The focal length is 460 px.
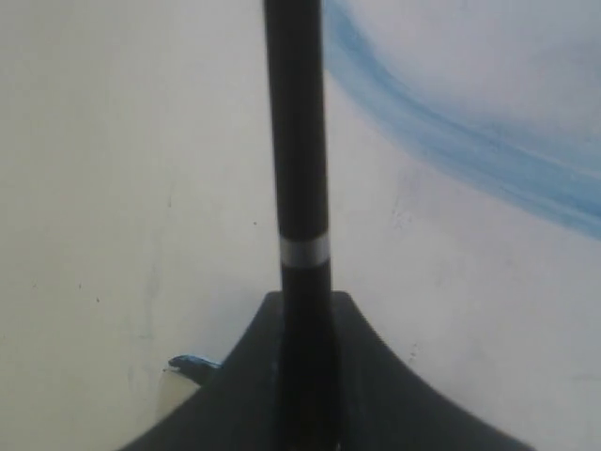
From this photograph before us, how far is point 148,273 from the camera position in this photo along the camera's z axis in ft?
0.817

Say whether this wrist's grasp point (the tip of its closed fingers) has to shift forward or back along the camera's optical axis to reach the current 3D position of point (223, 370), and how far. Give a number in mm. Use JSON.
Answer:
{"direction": "back", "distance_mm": 34}

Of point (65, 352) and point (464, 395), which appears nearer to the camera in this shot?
point (464, 395)

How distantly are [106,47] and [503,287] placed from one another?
0.737 feet

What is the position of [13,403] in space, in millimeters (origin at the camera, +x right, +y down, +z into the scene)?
(-256, 178, 417)

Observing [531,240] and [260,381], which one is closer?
[260,381]

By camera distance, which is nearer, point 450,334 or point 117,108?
point 450,334

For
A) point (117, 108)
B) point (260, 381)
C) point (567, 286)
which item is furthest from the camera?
point (117, 108)

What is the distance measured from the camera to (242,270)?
20.2 centimetres

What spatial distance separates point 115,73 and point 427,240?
0.187 m

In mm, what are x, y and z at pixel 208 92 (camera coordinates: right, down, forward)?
(-40, -49, 202)

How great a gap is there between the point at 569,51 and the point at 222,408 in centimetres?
11.5

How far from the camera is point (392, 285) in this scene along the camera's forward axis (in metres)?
0.156

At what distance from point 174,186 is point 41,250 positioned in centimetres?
16.9

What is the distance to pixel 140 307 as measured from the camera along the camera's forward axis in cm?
25.9

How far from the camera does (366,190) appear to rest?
15.8 centimetres

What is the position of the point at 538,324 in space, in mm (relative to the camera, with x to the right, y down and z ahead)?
(66, 33, 129)

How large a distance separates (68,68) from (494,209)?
9.97 inches

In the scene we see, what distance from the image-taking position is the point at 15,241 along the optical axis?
0.362m

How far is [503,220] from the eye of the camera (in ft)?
0.431

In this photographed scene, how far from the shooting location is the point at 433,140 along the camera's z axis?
0.463ft

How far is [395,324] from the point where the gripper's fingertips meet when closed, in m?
0.051

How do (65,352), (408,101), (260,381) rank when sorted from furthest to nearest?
(65,352)
(408,101)
(260,381)

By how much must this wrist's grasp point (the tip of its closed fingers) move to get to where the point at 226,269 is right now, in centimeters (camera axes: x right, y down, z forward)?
(-3.2, -0.3, 8.8)

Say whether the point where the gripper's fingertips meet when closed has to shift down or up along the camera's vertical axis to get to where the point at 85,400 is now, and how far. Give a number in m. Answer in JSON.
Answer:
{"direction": "down", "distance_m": 0.102}

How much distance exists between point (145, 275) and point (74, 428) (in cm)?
17.0

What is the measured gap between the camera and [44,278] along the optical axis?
1.101 ft
